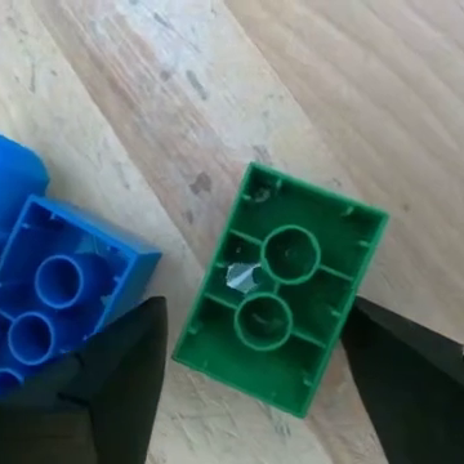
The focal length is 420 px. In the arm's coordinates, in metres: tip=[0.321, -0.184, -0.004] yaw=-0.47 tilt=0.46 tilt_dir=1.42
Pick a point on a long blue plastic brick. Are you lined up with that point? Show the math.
Long blue plastic brick: pixel (74, 271)
Going straight down, the gripper lands at: (252, 309)
Gap right in the picture ≈ -0.044 m
Gap up in the picture ≈ 0.010 m
Picture right, in the arm's axes = (cos(yaw), sin(yaw)) = (cos(-0.47), sin(-0.47)) = (0.892, -0.453)
Picture up, in the arm's axes = (-sin(yaw), cos(yaw)) = (0.453, 0.892)
Move = gap right · picture right + gap up · picture up = -0.044 · (0.892, -0.453) + 0.010 · (0.453, 0.892) = (-0.035, 0.029) m
Goal = tip + move = (0.321, -0.184) + (-0.035, 0.029) = (0.286, -0.155) m
Distance to move = √((-0.035)² + 0.029²) = 0.045 m
Lined up (within 0.02 m)? 0.045 ≥ 0.02, so no
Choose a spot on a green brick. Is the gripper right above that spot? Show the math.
Green brick: pixel (303, 232)
Going straight down, the gripper lands at: (252, 309)
Gap right in the picture ≈ 0.013 m
Gap up in the picture ≈ 0.018 m
Picture right, in the arm's axes = (cos(yaw), sin(yaw)) = (cos(-0.47), sin(-0.47)) = (0.892, -0.453)
Picture up, in the arm's axes = (-sin(yaw), cos(yaw)) = (0.453, 0.892)
Move = gap right · picture right + gap up · picture up = 0.013 · (0.892, -0.453) + 0.018 · (0.453, 0.892) = (0.020, 0.010) m
Goal = tip + move = (0.321, -0.184) + (0.020, 0.010) = (0.341, -0.174) m
Distance to move = √(0.020² + 0.010²) = 0.022 m
Lined up (within 0.02 m)? 0.022 ≥ 0.02, so no
